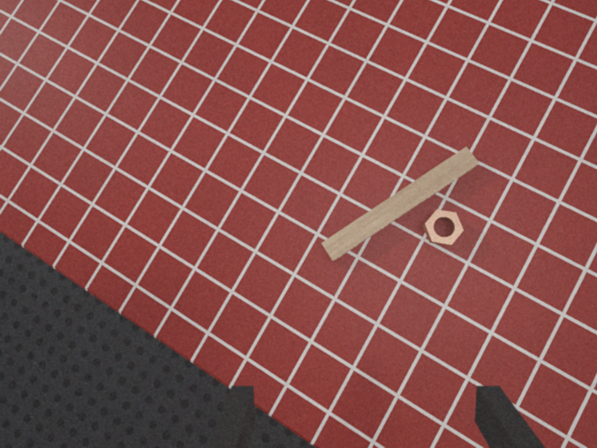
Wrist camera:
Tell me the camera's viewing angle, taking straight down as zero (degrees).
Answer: Around 12°.
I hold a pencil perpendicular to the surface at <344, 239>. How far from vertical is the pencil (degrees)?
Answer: Around 0°.
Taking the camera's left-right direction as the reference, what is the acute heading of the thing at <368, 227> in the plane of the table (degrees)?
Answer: Around 33°.
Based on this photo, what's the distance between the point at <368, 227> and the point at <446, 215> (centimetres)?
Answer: Around 4.6 centimeters.
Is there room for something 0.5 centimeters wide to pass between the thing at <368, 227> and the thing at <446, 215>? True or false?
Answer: True.
